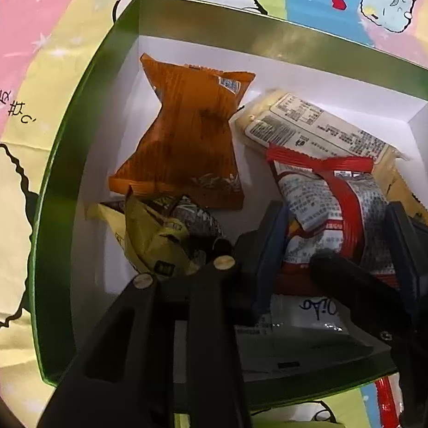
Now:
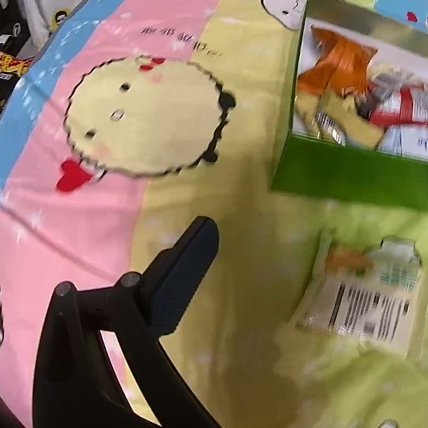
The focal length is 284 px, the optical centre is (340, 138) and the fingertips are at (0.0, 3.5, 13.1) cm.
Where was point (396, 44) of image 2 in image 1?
[295, 61]
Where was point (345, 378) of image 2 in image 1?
out of view
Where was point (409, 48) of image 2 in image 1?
[317, 66]
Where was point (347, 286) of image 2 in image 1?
out of view
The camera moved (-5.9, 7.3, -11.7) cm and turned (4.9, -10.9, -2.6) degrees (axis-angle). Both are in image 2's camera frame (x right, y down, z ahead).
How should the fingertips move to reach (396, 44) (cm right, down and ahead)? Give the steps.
Match in image 1: (295, 61)
Lens distortion: too large to triangulate
Depth by eye ~ 32.1 cm
Right of the camera ~ 6.7 cm
Down from the camera ~ -11.2 cm
Offset = (right, down, depth) - fingertips = (6.7, -11.2, 32.1) - (0.0, 3.5, 13.1) = (6.7, -14.7, 19.0) cm
Is that point where the fingertips would close? no
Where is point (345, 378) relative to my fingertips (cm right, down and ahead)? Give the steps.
Match in image 1: out of view, so can't triangulate
Depth by eye ~ 13.4 cm
Right of the camera ~ 0.3 cm
Down from the camera ~ 15.5 cm
Offset = (right, down, depth) - fingertips = (0.3, 15.5, 13.4) - (0.0, 3.5, 13.1) = (0.3, 12.0, 0.3) cm
Is that point where the fingertips would close? no
